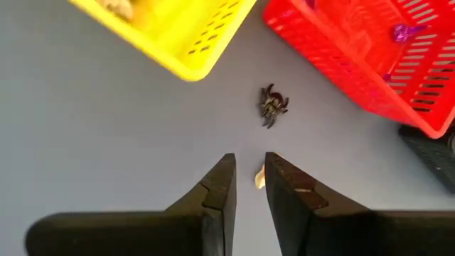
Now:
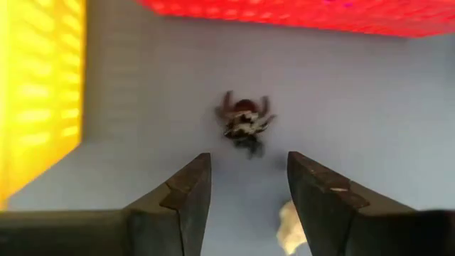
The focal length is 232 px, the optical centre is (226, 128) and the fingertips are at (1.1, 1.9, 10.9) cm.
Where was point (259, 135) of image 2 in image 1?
[276, 116]
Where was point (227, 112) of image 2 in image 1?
[267, 94]
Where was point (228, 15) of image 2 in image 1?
[305, 52]
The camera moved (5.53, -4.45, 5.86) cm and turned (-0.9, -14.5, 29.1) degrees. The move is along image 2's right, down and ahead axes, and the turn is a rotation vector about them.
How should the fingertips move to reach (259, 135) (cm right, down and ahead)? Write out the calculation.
In image 1: (276, 116)
Lens distortion: small
With the camera's turn undone = (276, 116) rotated by (0.9, 14.5, -29.1) degrees = (325, 71)
Shift in x = 325 - 259 = 66 px
Pixels from centre = 325 - 226 = 99 px
Depth = (focal length * move right - pixels from centre * move ahead) / shift = (232 * 5.53 - 99 * 5.86) / 66 = (1282.96 - 580.14) / 66 = 702.82 / 66 = 10.6 cm
Right of the camera = (x - centre x) * depth / focal length = (259 - 226) * 10.6 / 232 = 1.5 cm
Down from the camera = (y - centre y) * depth / focal length = (135 - 128) * 10.6 / 232 = 0.3 cm
Offset = (right, down, depth) - fingertips = (1.5, 0.3, 10.6) - (1.1, 1.9, 10.9) = (0.4, -1.6, -0.3) cm
Would the fingertips close on that exact spot? maybe
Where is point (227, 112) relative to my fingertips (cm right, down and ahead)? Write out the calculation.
In image 1: (267, 94)
Lens distortion: small
With the camera's turn undone = (267, 94) rotated by (0.9, 14.5, -29.1) degrees = (304, 56)
Shift in x = 304 - 227 = 77 px
Pixels from centre = 304 - 226 = 78 px
Depth = (focal length * move right - pixels from centre * move ahead) / shift = (232 * 5.53 - 78 * 5.86) / 77 = (1282.96 - 457.08) / 77 = 825.88 / 77 = 10.7 cm
Right of the camera = (x - centre x) * depth / focal length = (227 - 226) * 10.7 / 232 = 0.0 cm
Down from the camera = (y - centre y) * depth / focal length = (112 - 128) * 10.7 / 232 = -0.7 cm
Offset = (right, down, depth) - fingertips = (0.0, -0.7, 10.7) - (1.1, 1.9, 10.9) = (-1.1, -2.6, -0.2) cm
Would the fingertips close on that exact spot? no
